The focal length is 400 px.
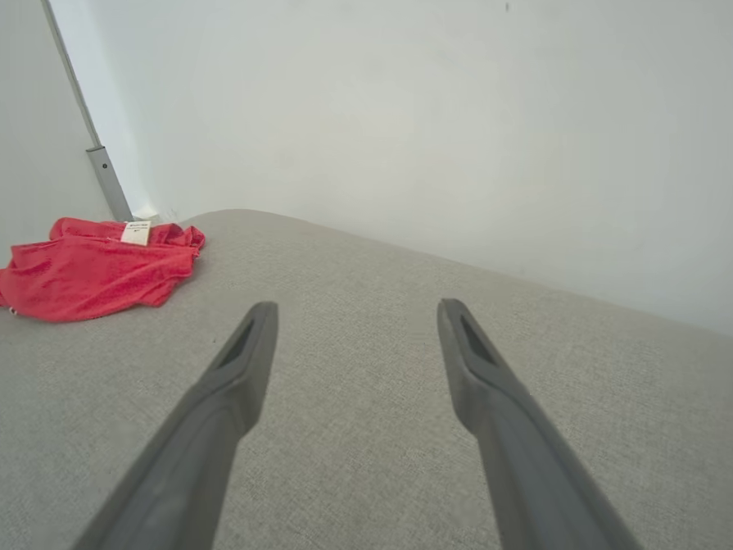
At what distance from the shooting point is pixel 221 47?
0.72 m

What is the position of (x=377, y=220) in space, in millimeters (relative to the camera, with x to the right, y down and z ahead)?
(20, -91, 679)

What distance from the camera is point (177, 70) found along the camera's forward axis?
81.3 centimetres

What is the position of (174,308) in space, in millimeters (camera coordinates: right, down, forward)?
(-178, 31, 372)

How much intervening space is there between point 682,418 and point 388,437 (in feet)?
0.60

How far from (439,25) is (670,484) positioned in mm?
513

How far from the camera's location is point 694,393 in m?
0.25

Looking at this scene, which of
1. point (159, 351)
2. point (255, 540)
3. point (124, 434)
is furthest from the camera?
point (159, 351)

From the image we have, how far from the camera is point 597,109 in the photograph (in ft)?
1.41

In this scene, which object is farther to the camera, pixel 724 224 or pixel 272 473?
pixel 724 224

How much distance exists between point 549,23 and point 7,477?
60.9cm

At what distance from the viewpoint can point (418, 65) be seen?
0.53 meters

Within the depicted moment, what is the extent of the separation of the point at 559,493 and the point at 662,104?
18.64 inches

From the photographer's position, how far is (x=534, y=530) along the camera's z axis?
5.5 cm

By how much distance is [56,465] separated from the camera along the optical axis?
0.810 ft

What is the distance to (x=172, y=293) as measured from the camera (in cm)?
39.6

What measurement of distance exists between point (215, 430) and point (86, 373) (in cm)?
31.3

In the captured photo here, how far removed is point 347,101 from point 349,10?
0.372 ft

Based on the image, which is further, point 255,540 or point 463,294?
point 463,294

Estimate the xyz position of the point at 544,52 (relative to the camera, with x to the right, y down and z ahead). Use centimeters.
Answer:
(19.3, -24.2, 43.9)

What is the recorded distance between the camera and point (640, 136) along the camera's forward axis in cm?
41.6

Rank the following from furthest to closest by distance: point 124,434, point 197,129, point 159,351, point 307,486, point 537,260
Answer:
point 197,129, point 537,260, point 159,351, point 124,434, point 307,486

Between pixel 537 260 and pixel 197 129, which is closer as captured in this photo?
pixel 537 260
